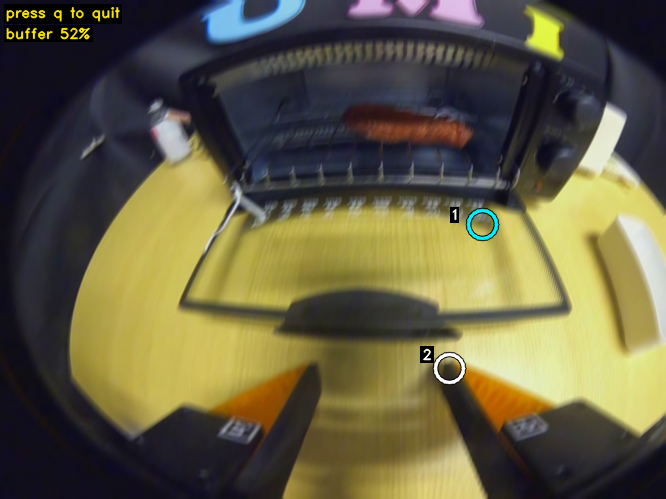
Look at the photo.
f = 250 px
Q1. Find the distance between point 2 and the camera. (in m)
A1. around 0.119 metres

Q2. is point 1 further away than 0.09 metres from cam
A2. yes

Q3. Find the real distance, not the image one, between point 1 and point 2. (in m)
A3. around 0.153 metres

